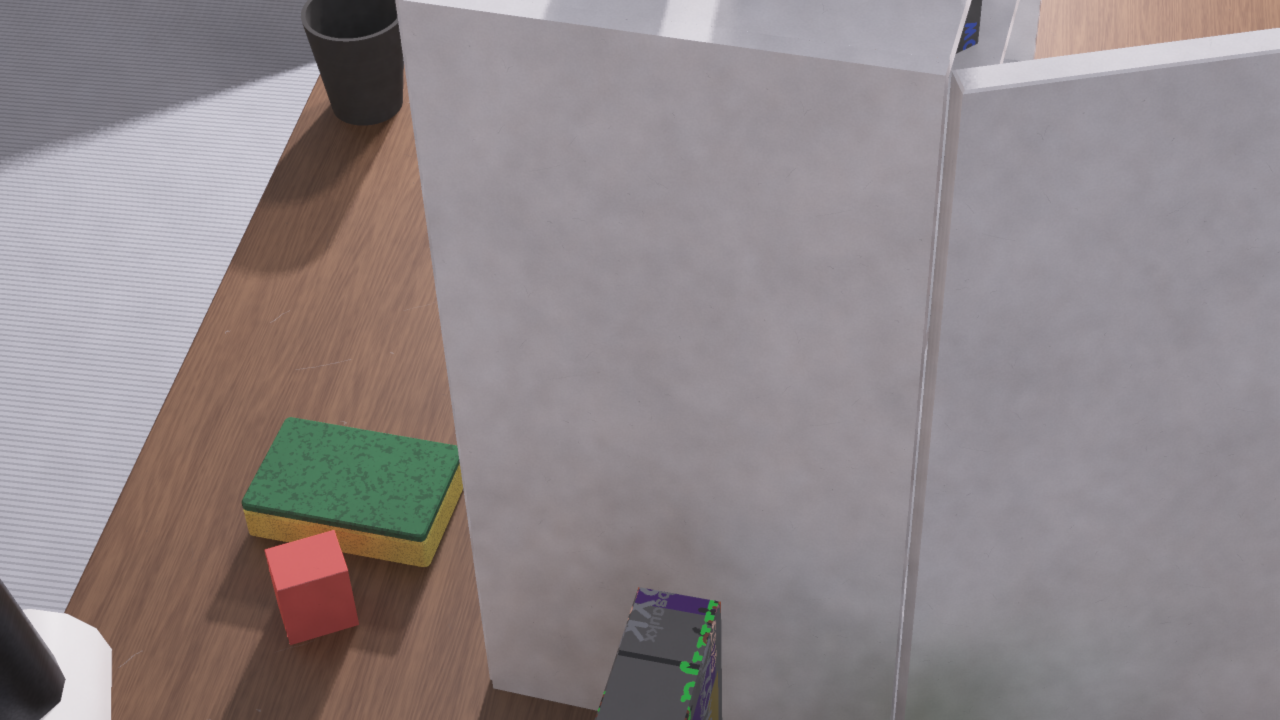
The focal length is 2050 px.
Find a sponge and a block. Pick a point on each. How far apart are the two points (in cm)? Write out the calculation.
Sponge: at (355, 490), depth ≈ 111.9 cm
Block: at (312, 587), depth ≈ 105.5 cm
Difference across the image ≈ 4.8 cm
Depth difference = 111.9 - 105.5 = 6.4 cm
Total distance = √(difference across the image² + depth difference²) = √(4.8² + 6.4²) = 8.0 cm
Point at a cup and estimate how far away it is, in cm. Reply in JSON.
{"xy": [357, 63], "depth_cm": 135.4}
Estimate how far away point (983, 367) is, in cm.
80.6
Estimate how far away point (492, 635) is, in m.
1.02
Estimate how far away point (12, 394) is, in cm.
231.9
